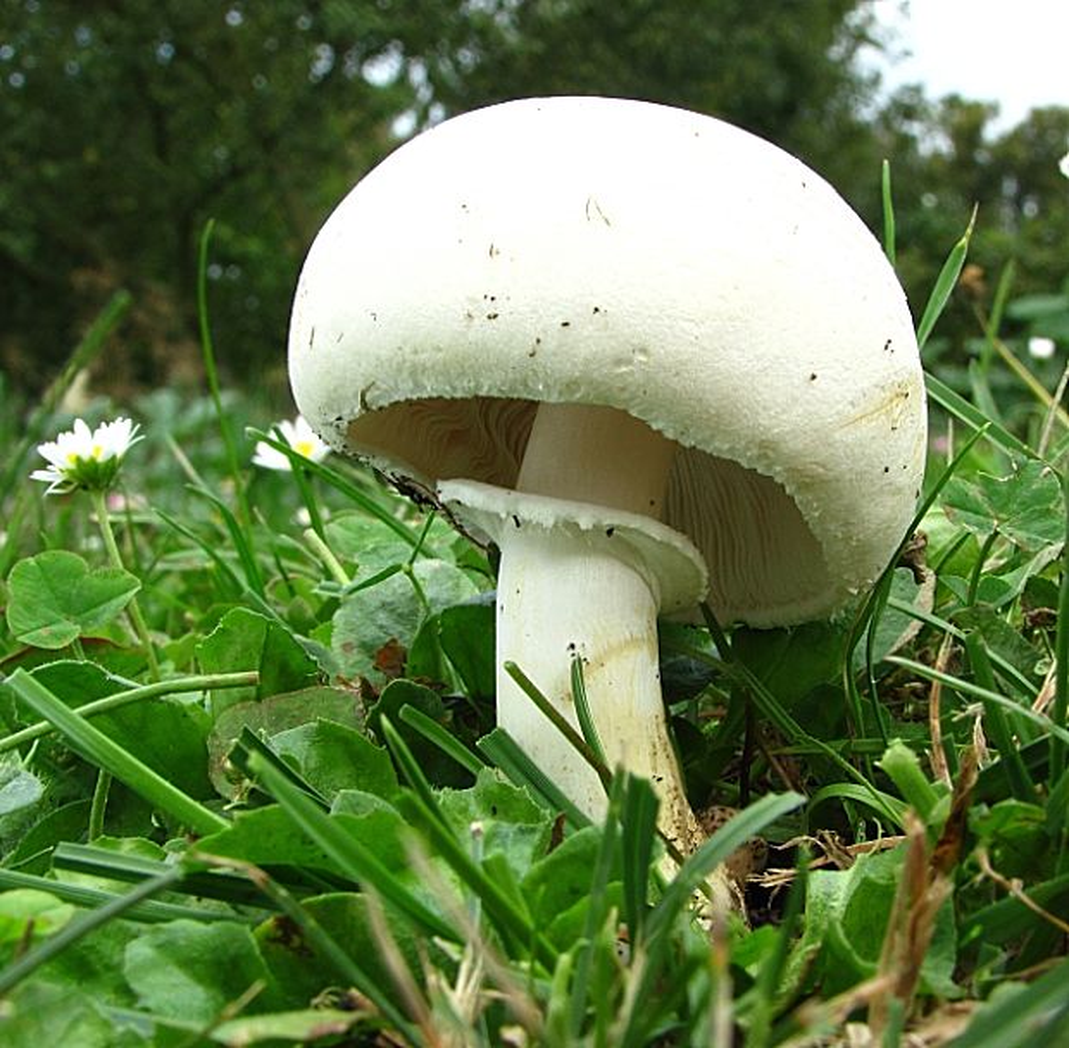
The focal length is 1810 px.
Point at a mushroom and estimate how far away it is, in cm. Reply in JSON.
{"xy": [621, 388], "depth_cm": 23.0}
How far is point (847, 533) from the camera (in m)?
0.250
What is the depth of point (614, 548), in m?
0.264
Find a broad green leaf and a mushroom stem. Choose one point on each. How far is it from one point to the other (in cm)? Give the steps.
Broad green leaf: at (140, 723), depth ≈ 26.4 cm
Mushroom stem: at (590, 609), depth ≈ 26.3 cm
Gap in the image plane ≈ 6.8 cm
Depth gap = 26.4 - 26.3 = 0.1 cm
Distance = √(gap in the image plane² + depth gap²) = √(6.8² + 0.1²) = 6.8 cm
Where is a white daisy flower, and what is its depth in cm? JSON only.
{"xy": [87, 455], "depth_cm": 30.6}
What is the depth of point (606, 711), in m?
0.261
